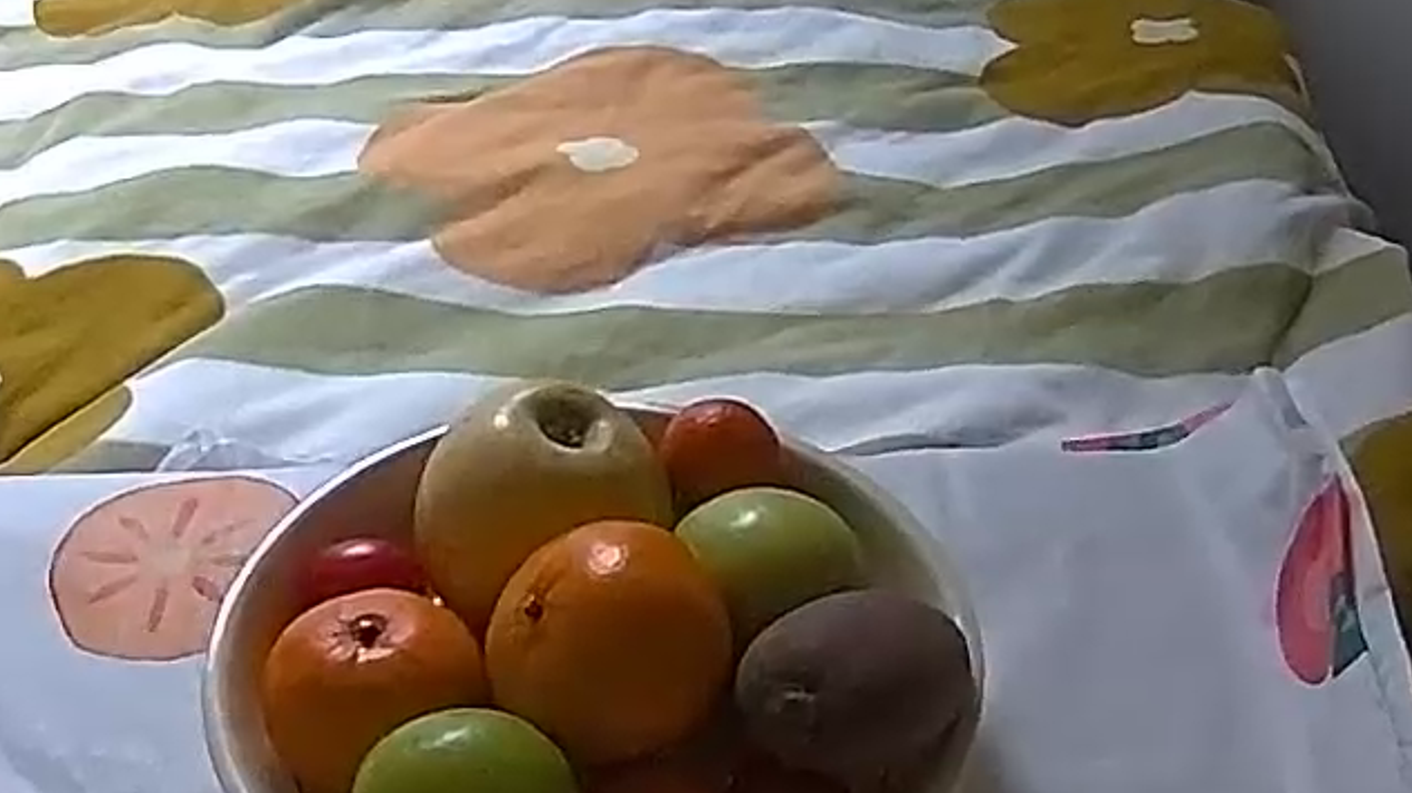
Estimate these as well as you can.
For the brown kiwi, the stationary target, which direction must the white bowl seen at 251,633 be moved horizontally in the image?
Right.
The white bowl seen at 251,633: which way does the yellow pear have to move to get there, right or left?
Left.
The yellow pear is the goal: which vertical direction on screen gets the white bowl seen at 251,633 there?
Up.
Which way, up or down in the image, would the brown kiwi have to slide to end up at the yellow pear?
Up.
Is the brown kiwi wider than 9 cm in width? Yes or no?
No.
